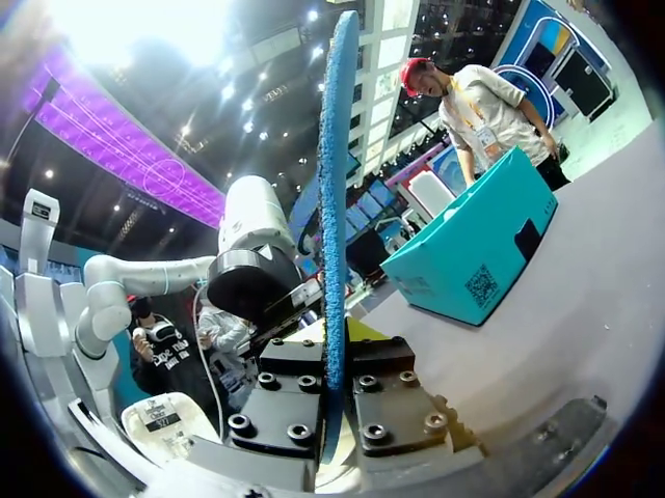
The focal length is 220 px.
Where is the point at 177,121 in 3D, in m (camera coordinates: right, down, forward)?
(-3.797, -2.783, 3.652)

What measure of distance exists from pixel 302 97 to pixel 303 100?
0.356ft

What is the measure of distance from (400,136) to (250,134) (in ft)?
17.916

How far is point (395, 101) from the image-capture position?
648.4cm

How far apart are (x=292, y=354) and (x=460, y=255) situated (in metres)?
0.245

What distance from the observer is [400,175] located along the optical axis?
7.654 metres

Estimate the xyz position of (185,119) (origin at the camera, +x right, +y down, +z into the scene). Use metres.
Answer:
(-3.620, -2.849, 3.767)

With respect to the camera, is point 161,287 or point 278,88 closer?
point 161,287

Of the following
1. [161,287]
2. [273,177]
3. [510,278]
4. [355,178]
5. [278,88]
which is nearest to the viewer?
[510,278]

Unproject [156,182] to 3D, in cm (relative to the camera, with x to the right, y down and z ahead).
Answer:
(-447.3, -140.9, 396.6)

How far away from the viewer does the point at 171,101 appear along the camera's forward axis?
124.67 inches

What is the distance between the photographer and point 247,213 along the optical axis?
28.5 cm

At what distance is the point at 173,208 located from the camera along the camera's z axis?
481.7 centimetres

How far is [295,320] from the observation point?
0.684 feet

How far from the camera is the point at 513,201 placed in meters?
0.254

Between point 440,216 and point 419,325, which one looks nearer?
point 419,325

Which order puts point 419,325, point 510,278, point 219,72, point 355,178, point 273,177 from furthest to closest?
point 355,178, point 273,177, point 219,72, point 419,325, point 510,278

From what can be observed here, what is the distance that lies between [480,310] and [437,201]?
25.102 ft

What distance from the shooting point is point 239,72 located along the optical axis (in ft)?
11.945

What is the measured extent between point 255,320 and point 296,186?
24.762 feet

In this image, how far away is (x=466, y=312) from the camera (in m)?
0.243

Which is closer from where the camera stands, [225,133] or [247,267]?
[247,267]

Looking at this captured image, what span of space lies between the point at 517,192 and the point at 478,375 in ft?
0.906
